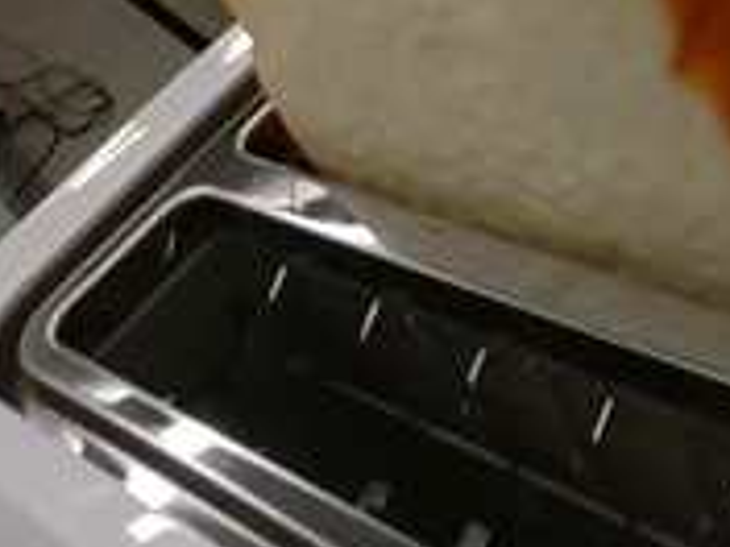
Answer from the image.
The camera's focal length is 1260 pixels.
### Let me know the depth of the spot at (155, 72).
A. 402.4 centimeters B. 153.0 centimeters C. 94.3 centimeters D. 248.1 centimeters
D

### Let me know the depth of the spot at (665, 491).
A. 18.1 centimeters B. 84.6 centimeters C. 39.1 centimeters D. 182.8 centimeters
A

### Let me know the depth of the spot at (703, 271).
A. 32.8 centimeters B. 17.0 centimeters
B

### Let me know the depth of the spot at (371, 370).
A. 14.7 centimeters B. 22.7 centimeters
B

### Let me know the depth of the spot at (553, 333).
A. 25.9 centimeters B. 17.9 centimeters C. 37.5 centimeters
B

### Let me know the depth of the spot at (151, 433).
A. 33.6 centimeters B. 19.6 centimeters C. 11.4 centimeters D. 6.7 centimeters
B

